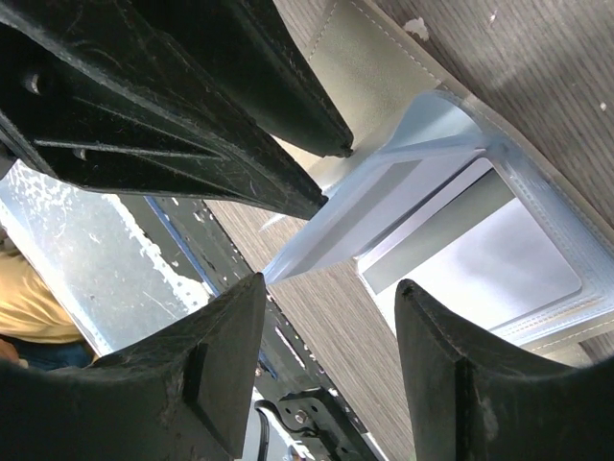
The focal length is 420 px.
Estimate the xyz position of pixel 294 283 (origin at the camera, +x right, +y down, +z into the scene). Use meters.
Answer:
(-0.008, 0.035, 0.271)

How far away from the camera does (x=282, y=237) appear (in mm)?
257

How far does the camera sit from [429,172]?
13.7cm

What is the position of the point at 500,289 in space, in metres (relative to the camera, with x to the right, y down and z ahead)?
(0.072, 0.022, 0.149)

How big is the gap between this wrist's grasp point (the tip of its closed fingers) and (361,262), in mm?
55

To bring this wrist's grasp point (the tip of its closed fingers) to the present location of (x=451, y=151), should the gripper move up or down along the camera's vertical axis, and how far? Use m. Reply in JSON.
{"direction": "up", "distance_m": 0.045}

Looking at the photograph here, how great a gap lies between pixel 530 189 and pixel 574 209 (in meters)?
0.020

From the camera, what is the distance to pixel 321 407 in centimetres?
30.6

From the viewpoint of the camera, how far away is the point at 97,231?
44.8 centimetres

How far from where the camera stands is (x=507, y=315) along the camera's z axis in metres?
0.151

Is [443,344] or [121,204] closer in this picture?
[443,344]

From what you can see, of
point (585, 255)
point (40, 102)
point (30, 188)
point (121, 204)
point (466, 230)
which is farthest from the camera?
point (30, 188)

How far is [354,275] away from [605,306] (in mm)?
125

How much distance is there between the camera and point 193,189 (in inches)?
5.28

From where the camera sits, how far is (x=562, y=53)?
12.2 centimetres

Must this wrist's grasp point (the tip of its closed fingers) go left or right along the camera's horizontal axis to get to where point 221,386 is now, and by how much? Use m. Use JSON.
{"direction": "left", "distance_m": 0.027}

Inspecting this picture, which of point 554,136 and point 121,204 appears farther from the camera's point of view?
point 121,204

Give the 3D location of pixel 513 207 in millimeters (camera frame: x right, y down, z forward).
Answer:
(70, -8, 135)

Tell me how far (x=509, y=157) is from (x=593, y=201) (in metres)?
0.033

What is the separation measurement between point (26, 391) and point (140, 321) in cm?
48.9

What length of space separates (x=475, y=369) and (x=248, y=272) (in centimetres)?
24.5

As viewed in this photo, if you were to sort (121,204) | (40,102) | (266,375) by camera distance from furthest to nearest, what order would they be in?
(121,204)
(266,375)
(40,102)

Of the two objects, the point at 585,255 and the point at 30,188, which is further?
the point at 30,188

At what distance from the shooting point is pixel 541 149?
0.455ft

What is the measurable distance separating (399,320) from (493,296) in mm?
44

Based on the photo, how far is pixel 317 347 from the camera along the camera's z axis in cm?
28.8

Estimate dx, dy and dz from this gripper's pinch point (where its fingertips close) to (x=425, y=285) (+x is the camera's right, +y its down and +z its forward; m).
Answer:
(0.043, 0.004, 0.024)
